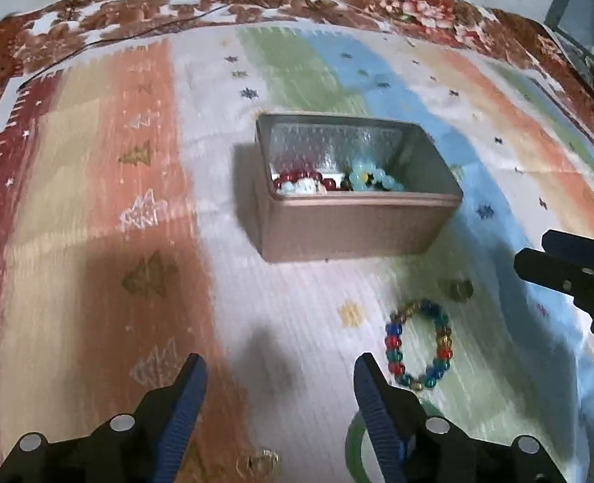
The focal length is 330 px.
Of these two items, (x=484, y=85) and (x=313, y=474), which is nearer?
(x=313, y=474)

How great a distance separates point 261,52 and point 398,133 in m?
0.30

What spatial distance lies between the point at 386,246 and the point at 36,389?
28.1 centimetres

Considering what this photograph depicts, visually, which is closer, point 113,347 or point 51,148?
point 113,347

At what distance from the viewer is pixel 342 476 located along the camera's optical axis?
158 millimetres

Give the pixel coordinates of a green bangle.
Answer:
(356, 462)

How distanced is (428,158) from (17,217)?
38.4cm

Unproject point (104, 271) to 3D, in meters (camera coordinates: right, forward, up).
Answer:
(-0.145, 0.218, -0.019)

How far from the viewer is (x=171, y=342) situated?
0.637 feet

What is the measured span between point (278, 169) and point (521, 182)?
1.078 feet

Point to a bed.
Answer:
(541, 104)

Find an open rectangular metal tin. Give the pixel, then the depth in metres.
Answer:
(349, 226), 0.222 metres

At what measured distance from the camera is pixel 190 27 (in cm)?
49.6

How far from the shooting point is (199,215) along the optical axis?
0.848 ft

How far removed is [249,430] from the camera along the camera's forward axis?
168 millimetres

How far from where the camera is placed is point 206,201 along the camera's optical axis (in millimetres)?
267

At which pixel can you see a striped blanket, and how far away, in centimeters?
(70,206), 24.9 centimeters

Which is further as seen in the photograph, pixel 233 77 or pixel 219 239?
pixel 233 77

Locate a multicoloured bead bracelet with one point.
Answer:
(421, 345)

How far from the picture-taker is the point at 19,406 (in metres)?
0.14

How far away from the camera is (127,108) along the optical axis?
0.34 metres

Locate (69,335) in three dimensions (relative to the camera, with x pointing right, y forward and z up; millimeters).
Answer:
(-160, 184, -62)
